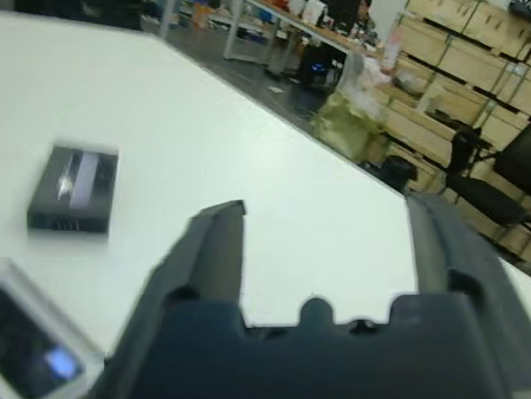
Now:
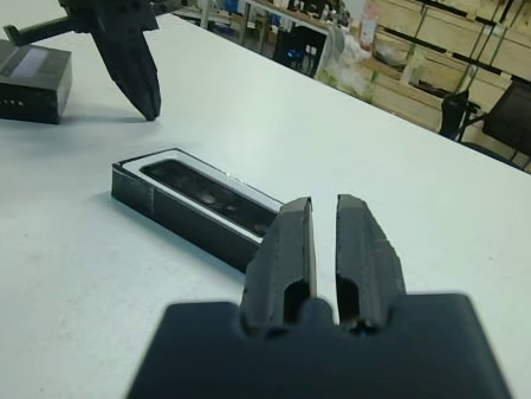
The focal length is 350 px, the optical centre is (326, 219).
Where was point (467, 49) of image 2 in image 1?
[488, 83]
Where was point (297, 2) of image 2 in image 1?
[327, 19]
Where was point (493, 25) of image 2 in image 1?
[517, 63]
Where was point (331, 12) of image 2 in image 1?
[359, 31]
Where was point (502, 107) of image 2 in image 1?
[515, 147]
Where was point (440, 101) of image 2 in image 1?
[453, 134]
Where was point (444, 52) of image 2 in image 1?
[464, 84]
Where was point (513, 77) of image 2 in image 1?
out of view
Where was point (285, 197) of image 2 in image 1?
hidden
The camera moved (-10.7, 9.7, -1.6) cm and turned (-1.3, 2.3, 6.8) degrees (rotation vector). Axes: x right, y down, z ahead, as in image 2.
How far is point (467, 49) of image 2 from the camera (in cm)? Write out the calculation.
Same point in image 1: (488, 83)
Lens distortion: small
Corrected for the turn = (488, 83) rotated by (1.3, -2.3, -6.8) degrees = (455, 59)
Shift in x = 455 - 467 = -12 px
Pixels from centre = 455 - 326 = 129 px
Depth = (focal length * move right - pixels from centre * move ahead) / shift = (350 * (-10.7) - 129 * (-1.6)) / (-12) = (-3745 - (-206.4)) / (-12) = -3538.6 / (-12) = 294.9 cm
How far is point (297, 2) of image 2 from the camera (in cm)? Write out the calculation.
Same point in image 1: (327, 19)
Lens distortion: small
Corrected for the turn = (327, 19) rotated by (1.3, -2.3, -6.8) degrees = (288, 10)
Shift in x = 288 - 297 = -9 px, too small to triangulate
Depth by eye ~ 363.7 cm
